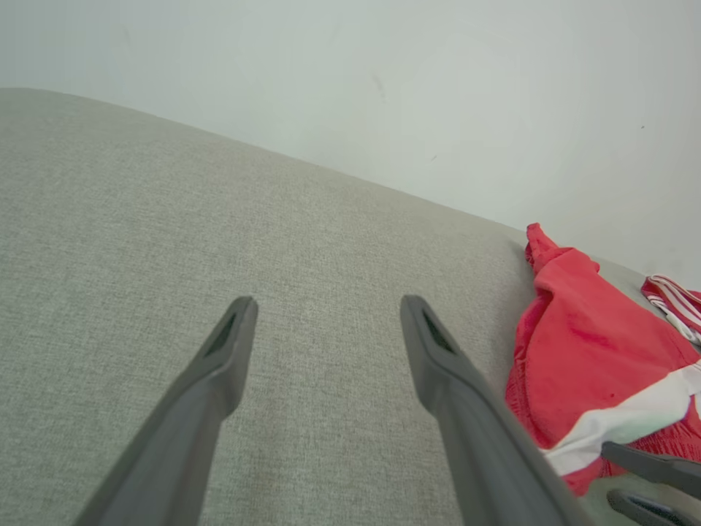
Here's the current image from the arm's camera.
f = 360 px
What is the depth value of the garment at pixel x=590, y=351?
It's about 9.1 inches away.
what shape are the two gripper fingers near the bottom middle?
long and tapered, slightly bent
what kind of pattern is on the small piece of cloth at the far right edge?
red and white stripes
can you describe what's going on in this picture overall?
a robot gripper's two dark grey fingers reach over a plain grey fabric-like surface with a pale wall behind it. on the right there's a crumpled red and white cloth, with another bit of cloth behind it and a second dark gripper-like tool touching the lower part of it.
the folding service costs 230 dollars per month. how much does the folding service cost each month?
230 dollars
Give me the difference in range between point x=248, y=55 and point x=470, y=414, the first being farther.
Depth difference is 18.2 inches.
